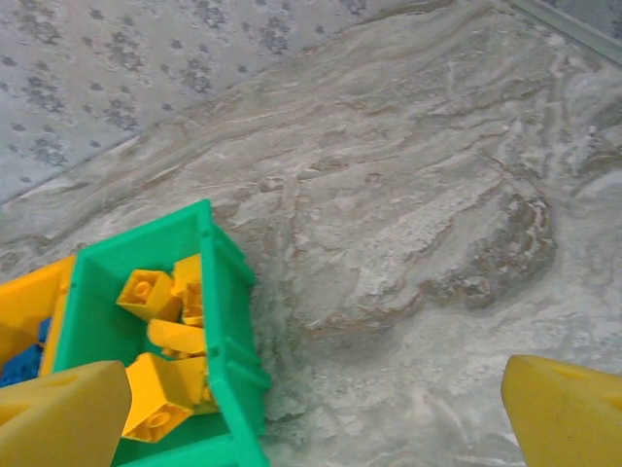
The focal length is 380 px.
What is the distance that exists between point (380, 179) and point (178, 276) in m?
0.196

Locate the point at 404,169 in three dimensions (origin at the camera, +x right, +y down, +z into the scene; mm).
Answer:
(84, -58, 345)

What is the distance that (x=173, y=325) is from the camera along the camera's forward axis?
0.944 feet

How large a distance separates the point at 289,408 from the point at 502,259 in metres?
0.184

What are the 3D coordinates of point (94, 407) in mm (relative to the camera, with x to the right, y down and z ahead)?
(-47, 37, 80)

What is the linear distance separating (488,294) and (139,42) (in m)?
0.469

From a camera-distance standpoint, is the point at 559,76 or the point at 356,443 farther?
the point at 559,76

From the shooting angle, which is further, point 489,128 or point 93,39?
point 93,39

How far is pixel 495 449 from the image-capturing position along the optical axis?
21.3 centimetres

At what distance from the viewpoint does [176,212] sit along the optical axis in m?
0.291

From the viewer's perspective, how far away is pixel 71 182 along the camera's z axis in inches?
20.52

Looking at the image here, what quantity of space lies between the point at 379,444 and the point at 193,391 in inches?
4.90

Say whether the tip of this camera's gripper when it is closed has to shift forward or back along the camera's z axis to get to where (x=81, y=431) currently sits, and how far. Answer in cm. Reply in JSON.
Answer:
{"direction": "back", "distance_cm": 1.7}

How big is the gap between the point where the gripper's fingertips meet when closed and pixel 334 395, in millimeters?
180

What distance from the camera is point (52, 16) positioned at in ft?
1.348

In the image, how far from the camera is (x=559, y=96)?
33.5cm

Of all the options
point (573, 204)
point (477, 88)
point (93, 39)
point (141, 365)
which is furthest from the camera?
point (93, 39)

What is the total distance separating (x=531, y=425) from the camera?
3.28 inches

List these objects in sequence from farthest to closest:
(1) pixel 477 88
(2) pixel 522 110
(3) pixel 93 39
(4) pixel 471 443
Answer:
(3) pixel 93 39, (1) pixel 477 88, (2) pixel 522 110, (4) pixel 471 443

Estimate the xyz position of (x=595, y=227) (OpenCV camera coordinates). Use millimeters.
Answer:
(198, -5, 262)

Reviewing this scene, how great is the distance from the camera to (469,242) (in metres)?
0.286

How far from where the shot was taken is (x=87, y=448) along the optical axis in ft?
0.257

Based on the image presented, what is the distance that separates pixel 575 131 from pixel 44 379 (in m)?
0.375

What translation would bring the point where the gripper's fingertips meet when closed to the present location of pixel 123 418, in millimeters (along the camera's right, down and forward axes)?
(-47, 10, -2)

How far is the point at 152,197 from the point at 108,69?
0.174 meters

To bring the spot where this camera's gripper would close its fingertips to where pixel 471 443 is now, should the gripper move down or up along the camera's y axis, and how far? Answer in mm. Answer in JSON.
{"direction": "down", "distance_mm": 86}
